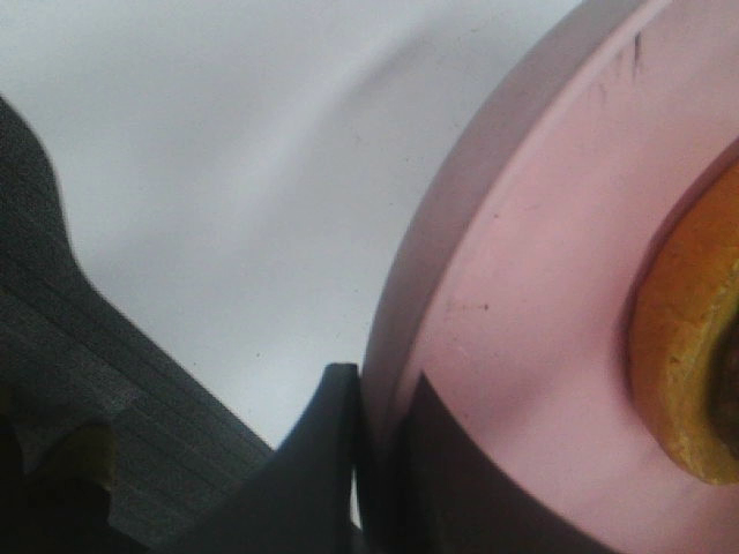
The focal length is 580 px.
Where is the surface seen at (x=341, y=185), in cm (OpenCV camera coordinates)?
(-1.2, -3.0, 25.0)

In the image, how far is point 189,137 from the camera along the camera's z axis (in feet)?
0.693

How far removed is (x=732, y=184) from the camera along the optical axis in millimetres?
128

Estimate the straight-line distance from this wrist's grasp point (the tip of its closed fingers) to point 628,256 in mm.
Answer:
65

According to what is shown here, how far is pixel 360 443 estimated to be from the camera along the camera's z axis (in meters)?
0.101

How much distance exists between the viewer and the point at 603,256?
124mm

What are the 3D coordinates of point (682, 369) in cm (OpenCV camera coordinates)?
(7.0, 2.6, 12.9)

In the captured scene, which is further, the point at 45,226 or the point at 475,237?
the point at 45,226

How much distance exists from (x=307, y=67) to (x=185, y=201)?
70mm

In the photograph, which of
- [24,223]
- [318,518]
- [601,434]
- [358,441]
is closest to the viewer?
[318,518]

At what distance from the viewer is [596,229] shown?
12.0 centimetres

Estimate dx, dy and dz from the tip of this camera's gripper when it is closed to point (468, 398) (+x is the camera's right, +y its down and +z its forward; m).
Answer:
(0.020, -0.001, 0.000)

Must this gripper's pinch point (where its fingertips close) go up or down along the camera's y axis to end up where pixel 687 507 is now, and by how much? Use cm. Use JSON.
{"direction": "down", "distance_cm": 3.7}

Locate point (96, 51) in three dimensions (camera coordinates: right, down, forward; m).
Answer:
(-0.088, -0.065, 0.187)

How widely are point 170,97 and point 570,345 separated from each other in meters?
0.156

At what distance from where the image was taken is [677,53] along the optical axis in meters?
0.103

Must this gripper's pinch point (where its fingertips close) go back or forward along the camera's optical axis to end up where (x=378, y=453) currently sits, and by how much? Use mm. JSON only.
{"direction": "back", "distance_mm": 25}

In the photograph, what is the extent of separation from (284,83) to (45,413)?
1.091m

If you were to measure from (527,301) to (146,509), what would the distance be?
55.17 inches

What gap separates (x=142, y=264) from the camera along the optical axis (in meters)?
0.219

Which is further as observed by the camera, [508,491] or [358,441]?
[358,441]

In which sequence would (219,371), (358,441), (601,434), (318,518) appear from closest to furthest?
(318,518) → (358,441) → (601,434) → (219,371)

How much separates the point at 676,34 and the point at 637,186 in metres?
0.031

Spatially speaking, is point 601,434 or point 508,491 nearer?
point 508,491

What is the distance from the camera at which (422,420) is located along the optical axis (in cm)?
9.1

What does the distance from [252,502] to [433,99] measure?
0.715 feet

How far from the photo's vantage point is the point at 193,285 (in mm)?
233
